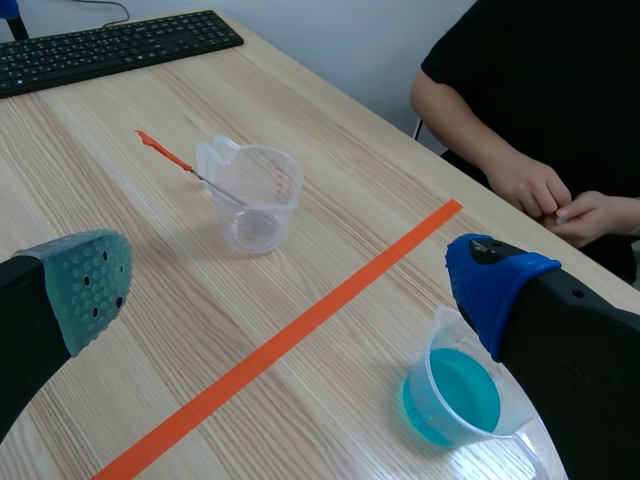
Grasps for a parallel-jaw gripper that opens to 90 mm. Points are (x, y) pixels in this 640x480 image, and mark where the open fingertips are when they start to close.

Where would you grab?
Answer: [[155, 168], [178, 155]]

